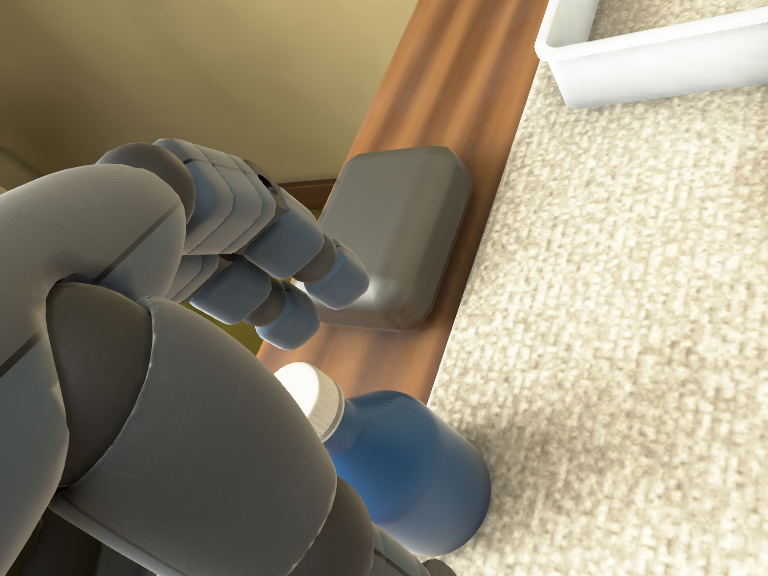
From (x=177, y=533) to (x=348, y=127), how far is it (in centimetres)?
140.2

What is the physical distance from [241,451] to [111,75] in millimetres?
1706

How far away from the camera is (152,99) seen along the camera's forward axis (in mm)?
1591

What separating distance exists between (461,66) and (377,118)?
0.254 feet

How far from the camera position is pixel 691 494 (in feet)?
0.820

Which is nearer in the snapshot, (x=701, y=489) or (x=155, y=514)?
(x=155, y=514)

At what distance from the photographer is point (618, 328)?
302 millimetres

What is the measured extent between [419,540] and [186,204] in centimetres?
20.3

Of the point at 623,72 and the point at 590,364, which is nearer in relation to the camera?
the point at 590,364

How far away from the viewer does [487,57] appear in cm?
48.8

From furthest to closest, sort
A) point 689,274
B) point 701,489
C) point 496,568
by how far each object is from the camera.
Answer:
1. point 689,274
2. point 496,568
3. point 701,489

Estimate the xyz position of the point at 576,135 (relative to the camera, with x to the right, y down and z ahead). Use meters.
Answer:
(0.114, -0.090, 0.380)

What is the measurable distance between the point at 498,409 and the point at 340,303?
0.520ft

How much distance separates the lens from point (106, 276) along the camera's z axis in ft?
0.257

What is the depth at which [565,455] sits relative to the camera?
28.3 cm

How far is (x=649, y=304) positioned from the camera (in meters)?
0.300

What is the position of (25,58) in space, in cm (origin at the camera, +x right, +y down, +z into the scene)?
(-90.9, -58.2, 162.5)

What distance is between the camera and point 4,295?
62mm

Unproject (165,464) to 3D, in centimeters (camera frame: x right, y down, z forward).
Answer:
(-2.3, 1.9, 6.9)

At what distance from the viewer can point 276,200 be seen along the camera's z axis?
0.499 feet

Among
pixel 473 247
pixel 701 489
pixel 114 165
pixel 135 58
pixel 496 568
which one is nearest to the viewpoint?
pixel 114 165

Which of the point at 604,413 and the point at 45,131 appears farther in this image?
the point at 45,131

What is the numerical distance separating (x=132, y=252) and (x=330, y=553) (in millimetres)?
47
